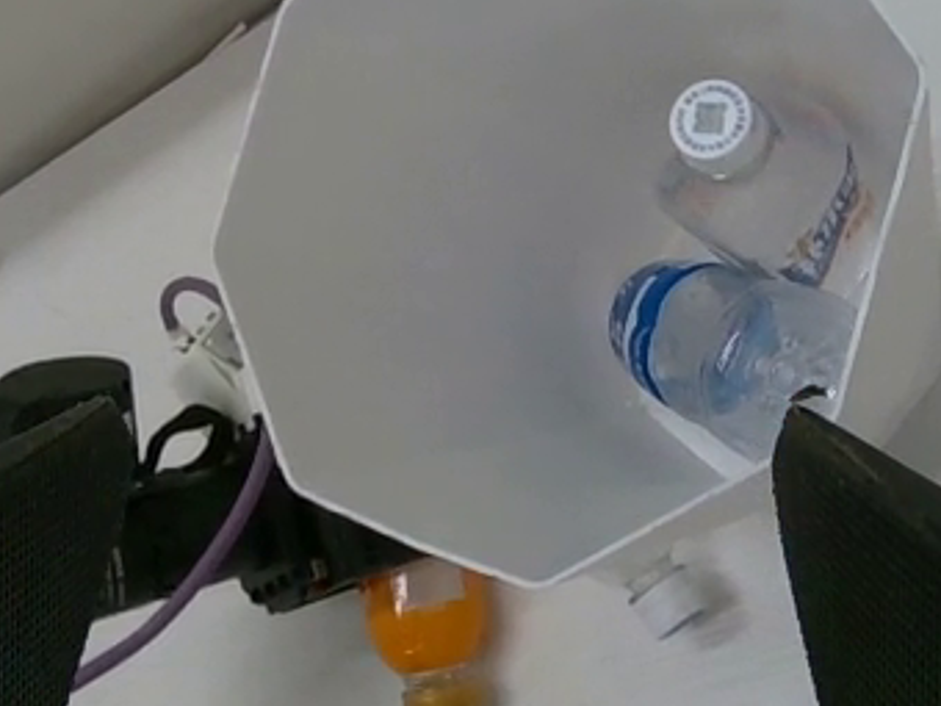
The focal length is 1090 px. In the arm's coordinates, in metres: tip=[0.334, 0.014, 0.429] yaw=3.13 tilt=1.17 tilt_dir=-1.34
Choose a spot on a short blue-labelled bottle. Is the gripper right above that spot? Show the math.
Short blue-labelled bottle: pixel (715, 341)
Spot straight below the gripper: (737, 482)
Offset right in the image ≈ -0.059 m
Offset up in the image ≈ 0.067 m
Image right, in the arm's axes = (cos(yaw), sin(yaw)) = (cos(3.13), sin(3.13)) = (-1.000, 0.012)
Image up, in the arm's axes = (-sin(yaw), cos(yaw)) = (-0.012, -1.000)
Move = offset right * image right + offset up * image up = -0.059 * (-1.000, 0.012) + 0.067 * (-0.012, -1.000) = (0.058, -0.068) m
New position = tip + move = (0.334, 0.014) + (0.058, -0.068) = (0.392, -0.054) m
Distance to move = sqrt(0.058^2 + (-0.068)^2) = 0.089 m
Lined up (within 0.02 m)? 0.089 >= 0.02, so no
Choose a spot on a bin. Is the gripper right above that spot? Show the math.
Bin: pixel (441, 125)
Spot straight below the gripper: (737, 482)
Offset right in the image ≈ -0.134 m
Offset up in the image ≈ 0.142 m
Image right, in the arm's axes = (cos(yaw), sin(yaw)) = (cos(3.13), sin(3.13)) = (-1.000, 0.012)
Image up, in the arm's axes = (-sin(yaw), cos(yaw)) = (-0.012, -1.000)
Move = offset right * image right + offset up * image up = -0.134 * (-1.000, 0.012) + 0.142 * (-0.012, -1.000) = (0.132, -0.144) m
New position = tip + move = (0.334, 0.014) + (0.132, -0.144) = (0.466, -0.130) m
Distance to move = sqrt(0.132^2 + (-0.144)^2) = 0.195 m
Lined up (within 0.02 m)? 0.195 >= 0.02, so no
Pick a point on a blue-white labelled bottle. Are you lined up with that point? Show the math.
Blue-white labelled bottle: pixel (770, 167)
Spot straight below the gripper: (737, 482)
Offset right in the image ≈ -0.015 m, ignoring height (the point only appears right of the landing spot because of the viewpoint)
Offset up in the image ≈ 0.117 m
Image right, in the arm's axes = (cos(yaw), sin(yaw)) = (cos(3.13), sin(3.13)) = (-1.000, 0.012)
Image up, in the arm's axes = (-sin(yaw), cos(yaw)) = (-0.012, -1.000)
Move = offset right * image right + offset up * image up = -0.015 * (-1.000, 0.012) + 0.117 * (-0.012, -1.000) = (0.014, -0.117) m
New position = tip + move = (0.334, 0.014) + (0.014, -0.117) = (0.348, -0.103) m
Distance to move = sqrt(0.014^2 + (-0.117)^2) = 0.118 m
Lined up (within 0.02 m)? 0.118 >= 0.02, so no
